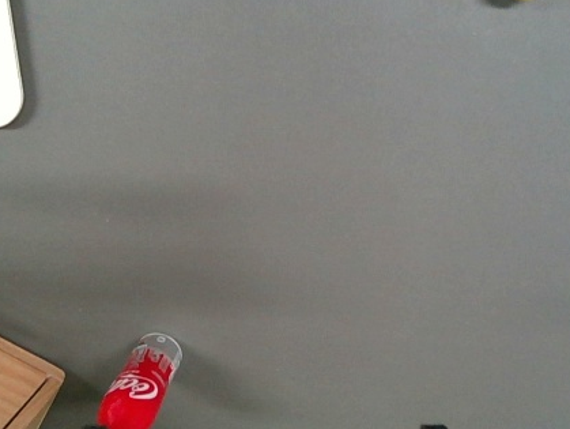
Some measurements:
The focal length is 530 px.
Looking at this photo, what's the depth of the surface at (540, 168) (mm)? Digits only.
504
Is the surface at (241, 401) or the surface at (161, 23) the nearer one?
surface at (161, 23)
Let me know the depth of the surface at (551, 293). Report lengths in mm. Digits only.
542
